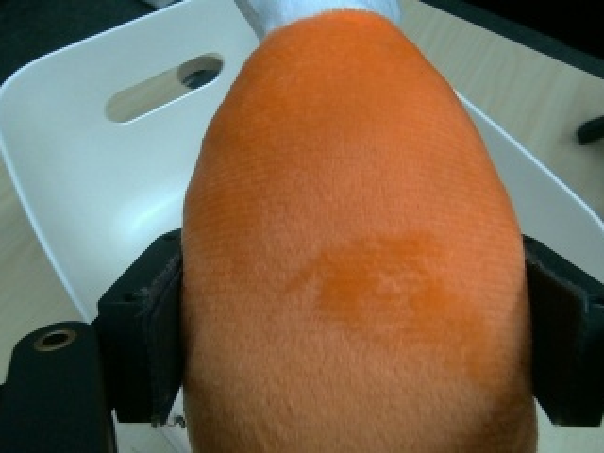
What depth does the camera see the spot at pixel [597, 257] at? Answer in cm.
17.4 centimeters.
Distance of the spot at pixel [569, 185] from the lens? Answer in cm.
36.3 centimeters.
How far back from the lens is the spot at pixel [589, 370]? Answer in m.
0.065 meters.
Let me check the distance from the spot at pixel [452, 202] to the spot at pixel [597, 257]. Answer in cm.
15.3 centimeters.
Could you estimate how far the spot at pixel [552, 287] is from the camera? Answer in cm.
7.1 centimeters.
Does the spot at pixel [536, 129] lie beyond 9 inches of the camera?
Yes.
